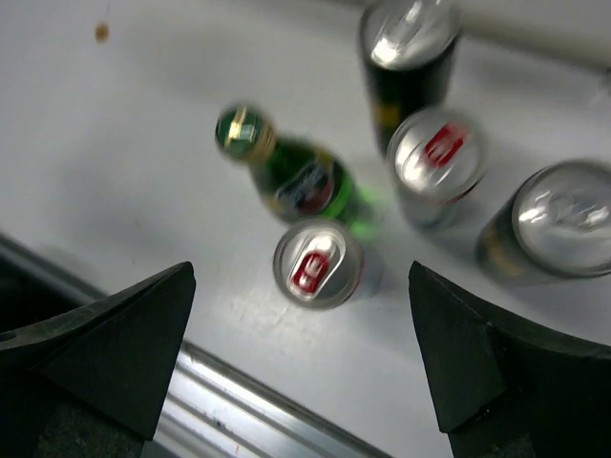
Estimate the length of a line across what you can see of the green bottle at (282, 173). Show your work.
Physical span ≈ 4.5 cm
Edges: (265, 203), (302, 141)
Apparent span = √((302 − 265)² + (203 − 141)²) = 72 px
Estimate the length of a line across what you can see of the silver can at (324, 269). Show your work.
Physical span ≈ 4.9 cm
Edges: (297, 304), (351, 236)
Apparent span = √((351 − 297)² + (304 − 236)²) = 87 px
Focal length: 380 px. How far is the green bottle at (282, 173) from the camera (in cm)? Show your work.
Distance from the camera = focal length × physical span / apparent span = 380 × 4.5 / 72 = 23.8 cm
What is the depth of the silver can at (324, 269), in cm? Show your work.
Distance from the camera = focal length × physical span / apparent span = 380 × 4.9 / 87 = 21.4 cm
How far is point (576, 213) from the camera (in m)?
0.169
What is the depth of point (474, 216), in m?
0.317
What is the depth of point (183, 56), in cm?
42.4
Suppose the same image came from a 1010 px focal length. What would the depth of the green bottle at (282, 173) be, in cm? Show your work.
Distance from the camera = focal length × physical span / apparent span = 1010 × 4.5 / 72 = 63.1 cm
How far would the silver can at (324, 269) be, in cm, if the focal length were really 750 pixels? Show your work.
Distance from the camera = focal length × physical span / apparent span = 750 × 4.9 / 87 = 42.2 cm
